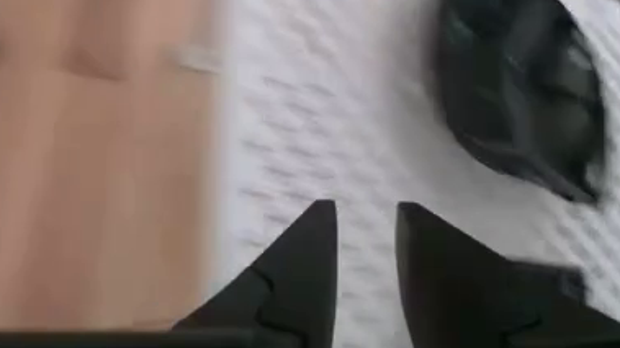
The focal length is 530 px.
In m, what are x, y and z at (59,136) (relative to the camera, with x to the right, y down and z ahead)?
(-0.133, -0.020, 0.282)

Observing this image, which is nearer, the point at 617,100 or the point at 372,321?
the point at 372,321

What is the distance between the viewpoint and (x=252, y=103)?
0.18m

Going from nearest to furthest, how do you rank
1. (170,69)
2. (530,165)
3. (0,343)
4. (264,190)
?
(0,343), (264,190), (530,165), (170,69)

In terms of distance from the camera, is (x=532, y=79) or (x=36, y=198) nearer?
(x=532, y=79)

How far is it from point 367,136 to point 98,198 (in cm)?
16.2

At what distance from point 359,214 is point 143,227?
14.9cm

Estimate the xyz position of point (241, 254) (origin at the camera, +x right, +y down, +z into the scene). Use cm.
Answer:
(-2.1, 2.4, 16.7)

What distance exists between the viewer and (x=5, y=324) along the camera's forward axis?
0.840 ft

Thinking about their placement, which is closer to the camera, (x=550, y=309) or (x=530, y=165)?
(x=550, y=309)

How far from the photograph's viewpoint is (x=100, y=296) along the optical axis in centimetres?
27.4

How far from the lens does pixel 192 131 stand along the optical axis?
1.019 feet

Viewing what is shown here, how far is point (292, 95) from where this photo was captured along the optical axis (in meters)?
0.19

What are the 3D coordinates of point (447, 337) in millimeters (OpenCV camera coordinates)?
(20, 23, 78)

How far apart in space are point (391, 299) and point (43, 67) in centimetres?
22.4

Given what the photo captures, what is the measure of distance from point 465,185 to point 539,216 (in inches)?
1.46

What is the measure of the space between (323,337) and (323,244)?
1.5cm

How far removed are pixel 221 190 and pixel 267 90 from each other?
0.04 m

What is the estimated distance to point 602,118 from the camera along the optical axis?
0.691 ft

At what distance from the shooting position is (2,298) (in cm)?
25.8

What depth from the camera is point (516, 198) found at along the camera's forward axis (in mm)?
215

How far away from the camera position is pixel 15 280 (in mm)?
261

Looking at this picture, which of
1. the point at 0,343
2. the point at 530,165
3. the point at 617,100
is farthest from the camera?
the point at 617,100
